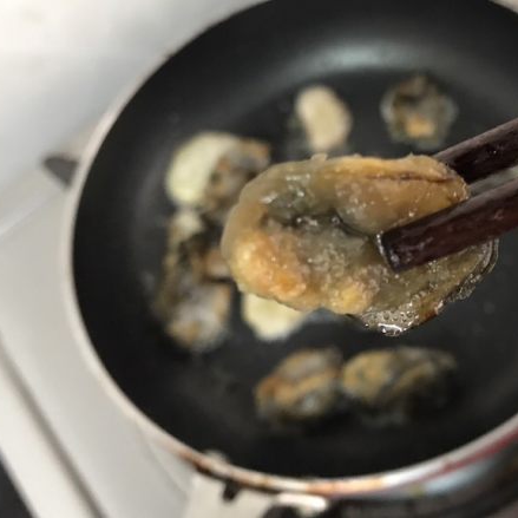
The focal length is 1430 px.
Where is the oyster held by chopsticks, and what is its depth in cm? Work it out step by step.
Pixel: (338, 238)
Endpoints: (227, 227), (493, 253)
Size in pixels = sqrt((493 - 227)**2 + (253 - 227)**2) = 267 px
True size ~ 5.2 cm
Distance from the camera = focal length * true size / size in pixels = 1430 * 5.2 / 267 = 27.9 cm
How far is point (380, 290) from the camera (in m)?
0.281
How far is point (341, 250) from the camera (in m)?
0.277
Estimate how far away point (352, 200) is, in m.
0.271
